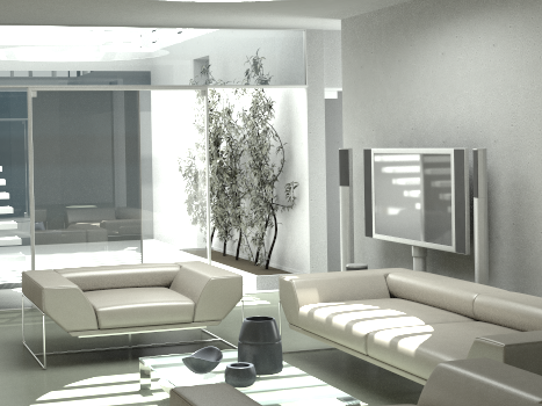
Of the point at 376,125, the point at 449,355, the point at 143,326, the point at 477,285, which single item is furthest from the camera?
the point at 376,125

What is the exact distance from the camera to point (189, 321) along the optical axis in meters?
7.43

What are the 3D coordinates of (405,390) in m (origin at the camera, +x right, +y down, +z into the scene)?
(0.82, 1.15, 6.46)

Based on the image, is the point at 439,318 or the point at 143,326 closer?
the point at 439,318

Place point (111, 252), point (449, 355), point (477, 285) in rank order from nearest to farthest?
point (449, 355) → point (477, 285) → point (111, 252)

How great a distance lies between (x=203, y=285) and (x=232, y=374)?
187 centimetres

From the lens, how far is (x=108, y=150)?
9893 millimetres

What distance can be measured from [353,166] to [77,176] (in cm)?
264

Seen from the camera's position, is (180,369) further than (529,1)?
No

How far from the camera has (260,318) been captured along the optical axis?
6.16 m

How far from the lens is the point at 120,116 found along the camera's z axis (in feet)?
32.5

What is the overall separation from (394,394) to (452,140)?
8.32 ft

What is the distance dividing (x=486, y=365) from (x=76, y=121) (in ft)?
20.1

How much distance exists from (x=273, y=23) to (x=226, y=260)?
11.3 ft

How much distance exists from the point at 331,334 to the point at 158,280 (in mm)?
1914

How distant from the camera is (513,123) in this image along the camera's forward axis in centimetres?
740

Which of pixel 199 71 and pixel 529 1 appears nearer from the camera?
pixel 529 1

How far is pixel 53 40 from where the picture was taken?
9674mm

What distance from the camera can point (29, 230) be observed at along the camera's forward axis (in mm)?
9681

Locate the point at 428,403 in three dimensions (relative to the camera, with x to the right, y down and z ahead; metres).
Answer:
(0.67, 0.85, 4.49)

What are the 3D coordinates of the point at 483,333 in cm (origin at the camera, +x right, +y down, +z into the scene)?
(120, 74, 600)

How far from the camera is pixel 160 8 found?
8706 millimetres

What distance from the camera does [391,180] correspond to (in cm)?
862
